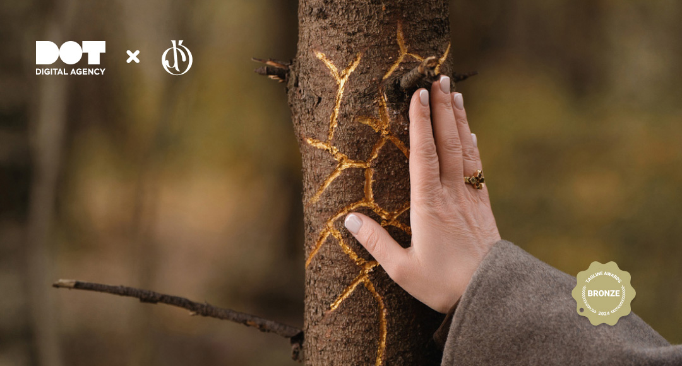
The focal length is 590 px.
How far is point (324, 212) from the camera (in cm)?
43.4
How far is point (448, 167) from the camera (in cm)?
40.6
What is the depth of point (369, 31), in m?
0.417
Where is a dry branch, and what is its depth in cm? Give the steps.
Pixel: (191, 306)
Endpoints: (60, 279), (301, 334)
Span in the image = √((301 - 60)² + (334 - 279)²) = 247 px
Actual span ≈ 19.5 cm
Depth = focal length × actual span / span in the image = 590 × 19.5 / 247 = 46.6 cm
